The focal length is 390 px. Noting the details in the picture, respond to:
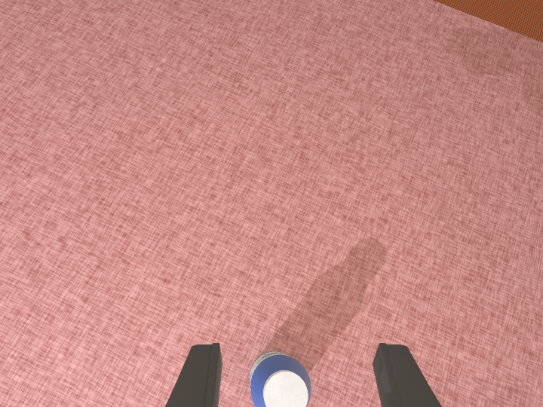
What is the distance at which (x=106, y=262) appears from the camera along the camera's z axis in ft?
1.345

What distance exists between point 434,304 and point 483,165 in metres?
0.188

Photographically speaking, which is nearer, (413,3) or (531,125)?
(531,125)

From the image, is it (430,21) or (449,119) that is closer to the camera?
(449,119)

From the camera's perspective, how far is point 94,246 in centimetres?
41.5

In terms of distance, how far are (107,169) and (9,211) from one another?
0.362 ft

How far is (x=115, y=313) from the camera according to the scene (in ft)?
1.292

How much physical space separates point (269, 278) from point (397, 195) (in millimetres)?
180

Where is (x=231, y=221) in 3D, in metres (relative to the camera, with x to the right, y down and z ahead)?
(-0.045, 0.020, 0.433)

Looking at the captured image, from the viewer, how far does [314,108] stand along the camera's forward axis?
487 millimetres

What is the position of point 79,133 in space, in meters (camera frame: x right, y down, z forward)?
(-0.226, -0.083, 0.456)

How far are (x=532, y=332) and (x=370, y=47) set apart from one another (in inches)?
15.48

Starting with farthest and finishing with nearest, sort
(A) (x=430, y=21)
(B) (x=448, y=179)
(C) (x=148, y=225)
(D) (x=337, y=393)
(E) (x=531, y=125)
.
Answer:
(A) (x=430, y=21) > (E) (x=531, y=125) > (B) (x=448, y=179) > (C) (x=148, y=225) > (D) (x=337, y=393)

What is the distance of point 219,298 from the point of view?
405 mm

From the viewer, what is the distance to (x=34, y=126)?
17.93 inches

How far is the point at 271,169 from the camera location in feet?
1.497

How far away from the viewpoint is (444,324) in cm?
41.1
